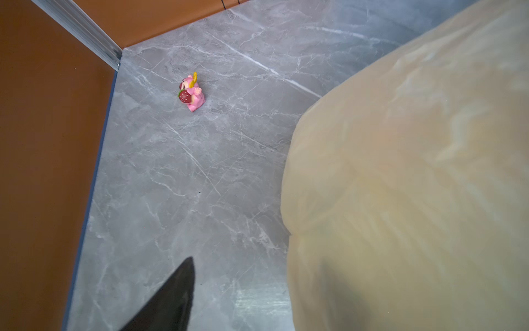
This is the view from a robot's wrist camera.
Estimate the tiny pink figurine's real width, not how big it looks in the image.
Around 4.1 centimetres.
How far from the camera would you say the tiny pink figurine is?
Around 33.6 centimetres.
